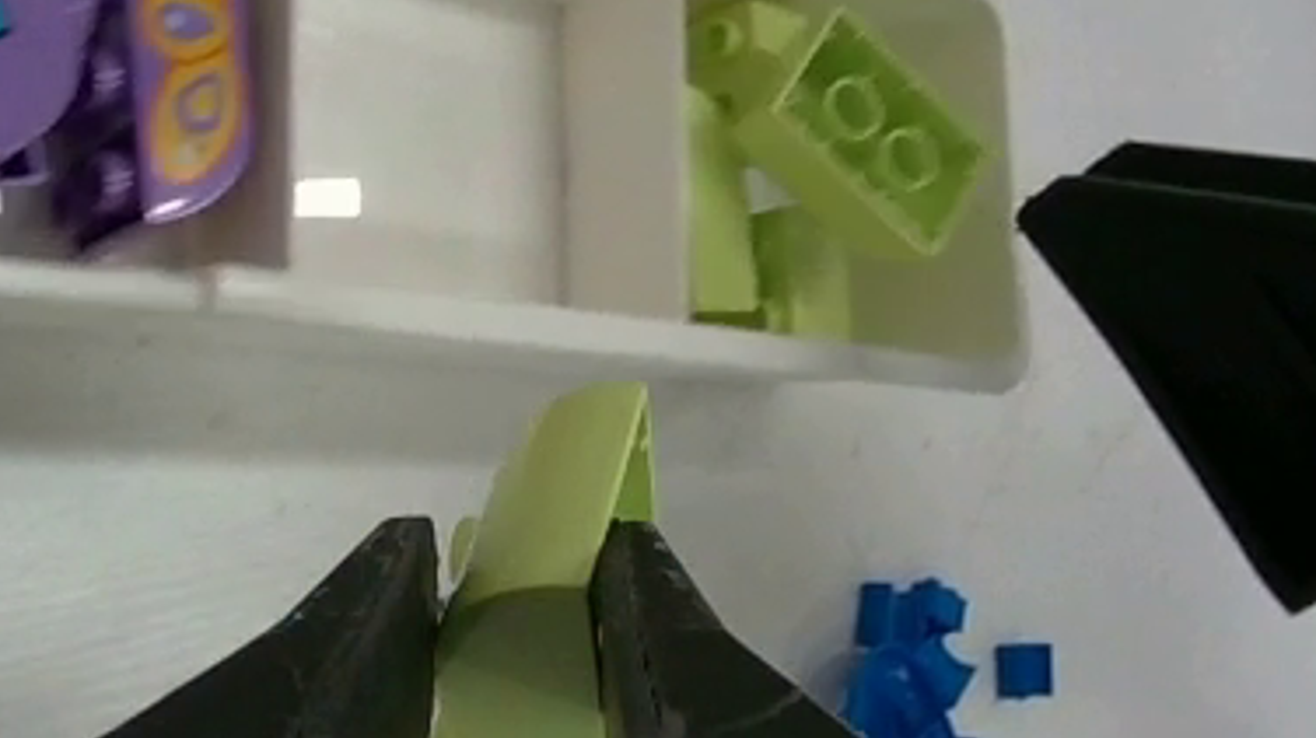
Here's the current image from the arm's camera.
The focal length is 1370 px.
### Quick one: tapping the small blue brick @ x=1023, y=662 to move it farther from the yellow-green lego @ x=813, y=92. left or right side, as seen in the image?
Left.

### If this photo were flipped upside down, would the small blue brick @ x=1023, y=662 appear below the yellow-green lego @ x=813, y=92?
No.

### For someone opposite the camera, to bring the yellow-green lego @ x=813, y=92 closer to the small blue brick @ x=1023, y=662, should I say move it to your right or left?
Left.

